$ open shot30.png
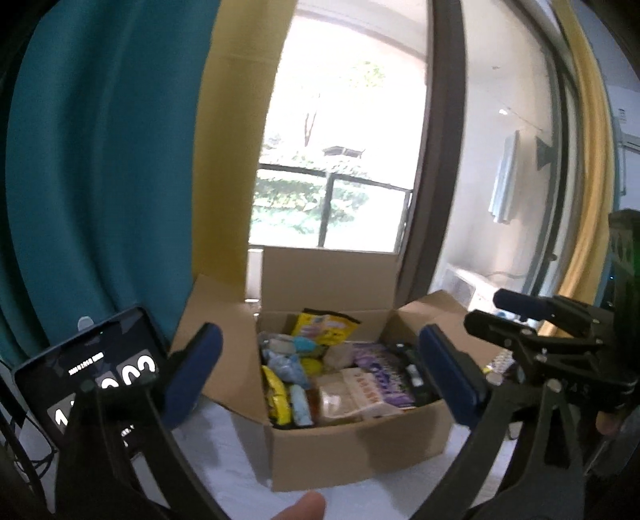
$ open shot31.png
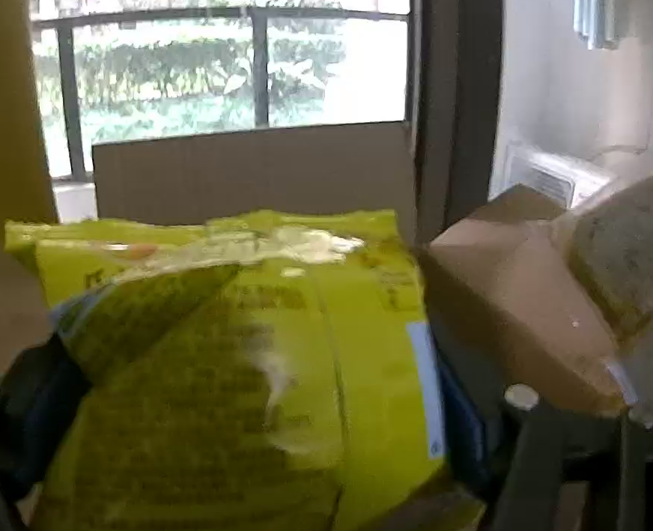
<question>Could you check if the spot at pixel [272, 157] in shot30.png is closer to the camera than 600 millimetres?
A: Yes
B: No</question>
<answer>B</answer>
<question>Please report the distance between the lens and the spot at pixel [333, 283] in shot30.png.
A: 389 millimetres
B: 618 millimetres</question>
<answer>A</answer>
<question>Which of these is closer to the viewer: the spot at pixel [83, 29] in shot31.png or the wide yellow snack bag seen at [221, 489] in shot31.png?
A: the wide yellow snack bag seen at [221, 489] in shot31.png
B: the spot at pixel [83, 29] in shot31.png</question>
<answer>A</answer>
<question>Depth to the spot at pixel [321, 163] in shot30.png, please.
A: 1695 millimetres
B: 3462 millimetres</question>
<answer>A</answer>
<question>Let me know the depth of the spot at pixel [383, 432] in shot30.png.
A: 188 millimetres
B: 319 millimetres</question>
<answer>A</answer>
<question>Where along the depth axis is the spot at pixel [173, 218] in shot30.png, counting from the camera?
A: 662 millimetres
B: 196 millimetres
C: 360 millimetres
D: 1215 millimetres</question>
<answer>B</answer>
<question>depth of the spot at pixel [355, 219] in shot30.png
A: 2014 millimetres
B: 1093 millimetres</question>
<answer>A</answer>
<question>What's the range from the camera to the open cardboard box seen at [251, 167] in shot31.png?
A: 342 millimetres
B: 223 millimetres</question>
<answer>A</answer>
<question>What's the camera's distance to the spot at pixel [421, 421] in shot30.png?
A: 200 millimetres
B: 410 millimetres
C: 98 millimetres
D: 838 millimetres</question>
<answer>A</answer>
